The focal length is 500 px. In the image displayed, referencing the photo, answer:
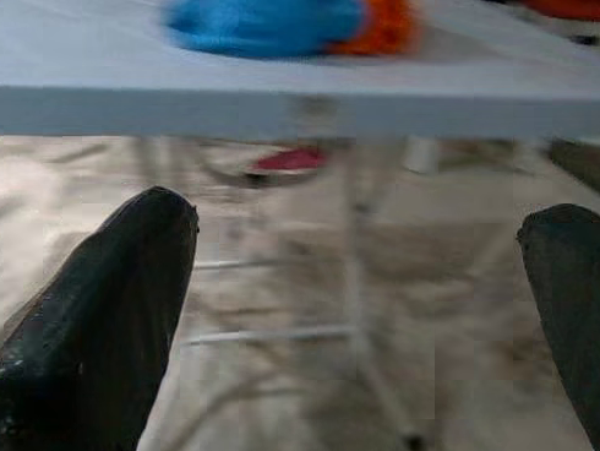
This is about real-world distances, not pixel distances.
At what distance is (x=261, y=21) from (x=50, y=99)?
183 mm

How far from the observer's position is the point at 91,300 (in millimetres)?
64

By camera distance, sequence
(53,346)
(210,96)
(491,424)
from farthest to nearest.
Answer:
1. (491,424)
2. (210,96)
3. (53,346)

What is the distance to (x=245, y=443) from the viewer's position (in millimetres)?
892

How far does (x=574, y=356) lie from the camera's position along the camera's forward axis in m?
0.08

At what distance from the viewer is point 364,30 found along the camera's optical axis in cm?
43.9

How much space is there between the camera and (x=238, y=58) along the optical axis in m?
0.45

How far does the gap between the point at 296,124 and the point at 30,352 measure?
345 millimetres

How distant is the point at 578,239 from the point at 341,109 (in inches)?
12.53

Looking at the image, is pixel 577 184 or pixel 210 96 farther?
pixel 577 184

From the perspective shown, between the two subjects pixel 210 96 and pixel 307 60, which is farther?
pixel 307 60

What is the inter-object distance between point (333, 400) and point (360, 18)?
28.92 inches

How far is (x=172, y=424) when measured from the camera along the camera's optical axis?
91.2cm

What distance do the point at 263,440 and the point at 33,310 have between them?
909mm

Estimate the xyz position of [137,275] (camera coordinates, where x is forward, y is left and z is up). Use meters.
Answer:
(0.072, 0.023, -0.007)

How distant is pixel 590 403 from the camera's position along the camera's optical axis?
77 millimetres

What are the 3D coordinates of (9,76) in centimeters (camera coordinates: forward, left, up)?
(37.9, 22.1, 11.3)

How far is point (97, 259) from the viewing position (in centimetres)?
6.9

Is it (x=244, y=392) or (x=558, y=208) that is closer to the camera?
(x=558, y=208)

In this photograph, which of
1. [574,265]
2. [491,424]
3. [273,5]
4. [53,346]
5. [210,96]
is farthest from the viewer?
[491,424]

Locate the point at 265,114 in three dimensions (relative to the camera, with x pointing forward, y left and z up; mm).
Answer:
(384, 27, 86)

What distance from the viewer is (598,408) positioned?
75 mm

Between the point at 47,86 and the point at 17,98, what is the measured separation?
24mm
